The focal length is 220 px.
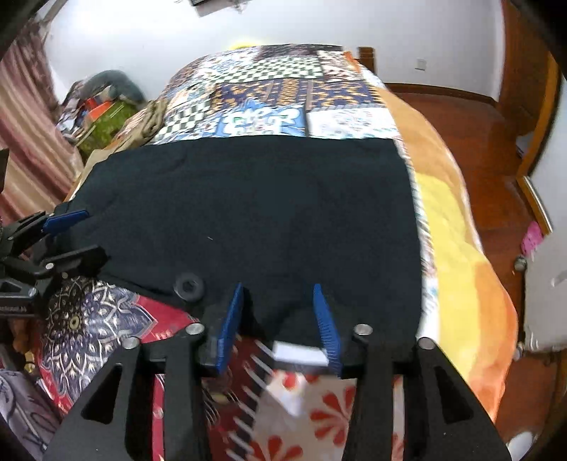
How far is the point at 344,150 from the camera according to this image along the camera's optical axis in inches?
7.05

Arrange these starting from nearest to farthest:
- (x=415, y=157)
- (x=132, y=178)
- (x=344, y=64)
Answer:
(x=415, y=157) < (x=132, y=178) < (x=344, y=64)

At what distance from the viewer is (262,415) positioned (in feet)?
0.282

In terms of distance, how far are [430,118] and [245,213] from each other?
1474 mm

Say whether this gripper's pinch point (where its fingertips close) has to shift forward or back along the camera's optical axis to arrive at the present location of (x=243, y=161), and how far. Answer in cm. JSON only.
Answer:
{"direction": "forward", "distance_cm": 5.9}

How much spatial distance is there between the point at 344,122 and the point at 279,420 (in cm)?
27.1

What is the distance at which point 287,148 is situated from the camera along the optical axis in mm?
193

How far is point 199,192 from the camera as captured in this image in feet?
0.557

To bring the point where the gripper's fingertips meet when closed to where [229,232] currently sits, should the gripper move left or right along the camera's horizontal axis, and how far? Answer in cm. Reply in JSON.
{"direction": "left", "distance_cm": 3.4}

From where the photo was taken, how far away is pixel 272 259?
0.131 metres

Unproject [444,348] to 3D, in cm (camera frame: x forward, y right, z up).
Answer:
(9.4, 10.4, -7.0)

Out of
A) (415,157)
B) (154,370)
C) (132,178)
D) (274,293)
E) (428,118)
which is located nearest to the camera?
(154,370)

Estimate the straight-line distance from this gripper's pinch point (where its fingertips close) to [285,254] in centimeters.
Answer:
2.6

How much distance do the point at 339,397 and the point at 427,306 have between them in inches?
3.01

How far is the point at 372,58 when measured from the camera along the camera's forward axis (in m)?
0.612

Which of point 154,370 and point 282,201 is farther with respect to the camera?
point 282,201

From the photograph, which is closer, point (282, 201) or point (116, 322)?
point (116, 322)

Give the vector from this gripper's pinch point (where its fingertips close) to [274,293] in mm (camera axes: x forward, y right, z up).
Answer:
(-10, -3, 5)

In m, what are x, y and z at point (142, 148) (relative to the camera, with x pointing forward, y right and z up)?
(0.245, -0.186, 0.122)

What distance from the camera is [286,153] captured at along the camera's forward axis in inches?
7.40

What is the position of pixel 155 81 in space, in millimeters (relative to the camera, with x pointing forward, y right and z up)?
(1176, -941, 1186)

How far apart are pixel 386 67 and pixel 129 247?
1759 mm

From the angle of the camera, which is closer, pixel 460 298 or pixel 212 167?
pixel 460 298

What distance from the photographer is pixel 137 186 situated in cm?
19.4

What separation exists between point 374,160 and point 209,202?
137 millimetres

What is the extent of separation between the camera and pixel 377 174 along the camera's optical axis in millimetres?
153

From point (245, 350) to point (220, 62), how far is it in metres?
0.780
